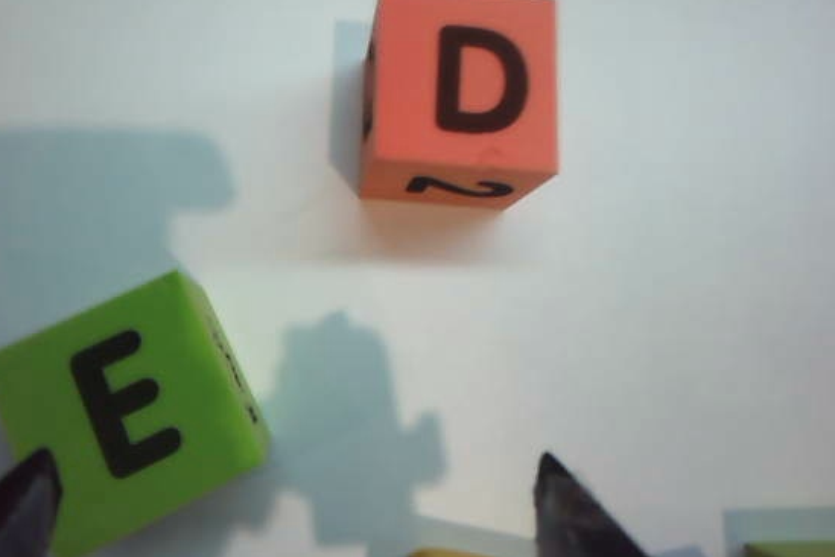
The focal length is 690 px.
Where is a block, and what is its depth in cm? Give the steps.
Position in the image: (133, 390)
Endpoints: (80, 314), (170, 512)
Size in the image = √((170 − 80)² + (512 − 314)²) = 217 px
Actual size ≈ 5.0 cm
Depth = focal length × actual size / size in the image = 690 × 5.0 / 217 = 15.9 cm
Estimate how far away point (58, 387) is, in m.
0.16
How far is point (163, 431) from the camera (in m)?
0.16
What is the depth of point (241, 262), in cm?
22.0
